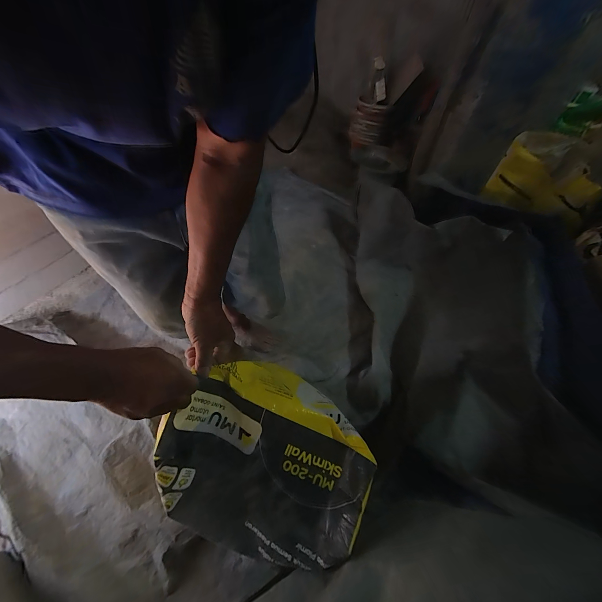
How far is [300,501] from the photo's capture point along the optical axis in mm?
389

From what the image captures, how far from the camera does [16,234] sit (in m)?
0.87

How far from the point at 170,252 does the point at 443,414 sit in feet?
2.12

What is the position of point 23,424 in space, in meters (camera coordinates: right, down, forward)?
(-0.832, 0.371, 0.780)

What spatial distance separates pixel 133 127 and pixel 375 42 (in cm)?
198.3

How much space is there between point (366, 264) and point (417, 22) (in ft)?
4.53

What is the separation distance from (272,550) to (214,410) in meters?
0.21

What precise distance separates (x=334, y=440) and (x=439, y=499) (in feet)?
0.59

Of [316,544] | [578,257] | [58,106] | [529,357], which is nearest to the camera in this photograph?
[58,106]

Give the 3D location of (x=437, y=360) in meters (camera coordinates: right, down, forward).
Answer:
(0.373, 0.164, 0.711)

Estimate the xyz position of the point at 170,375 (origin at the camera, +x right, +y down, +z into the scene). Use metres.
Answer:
(-0.173, 0.098, 0.345)

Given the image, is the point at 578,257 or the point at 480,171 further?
the point at 480,171

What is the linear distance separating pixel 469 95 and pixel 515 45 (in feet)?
0.56

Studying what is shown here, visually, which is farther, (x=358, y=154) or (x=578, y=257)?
(x=358, y=154)

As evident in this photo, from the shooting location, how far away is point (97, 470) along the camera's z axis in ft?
2.34

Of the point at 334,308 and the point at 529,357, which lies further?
the point at 334,308

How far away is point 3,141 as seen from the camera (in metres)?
0.32

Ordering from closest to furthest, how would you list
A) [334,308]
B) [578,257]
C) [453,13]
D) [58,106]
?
[58,106] → [578,257] → [334,308] → [453,13]

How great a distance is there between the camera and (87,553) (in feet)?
1.99

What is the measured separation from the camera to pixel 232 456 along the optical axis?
1.364ft

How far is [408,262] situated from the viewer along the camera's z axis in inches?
38.23

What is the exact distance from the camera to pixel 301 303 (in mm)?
1063

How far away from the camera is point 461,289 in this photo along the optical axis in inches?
28.61
